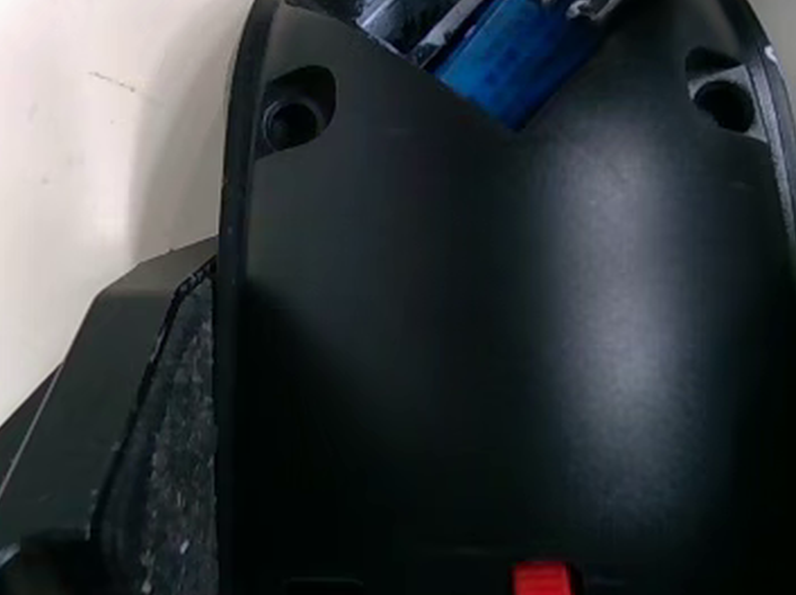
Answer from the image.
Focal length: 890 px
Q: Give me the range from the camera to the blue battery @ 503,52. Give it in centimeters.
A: 8.3 centimeters.
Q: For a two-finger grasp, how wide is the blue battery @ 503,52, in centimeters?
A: 1.2 centimeters.
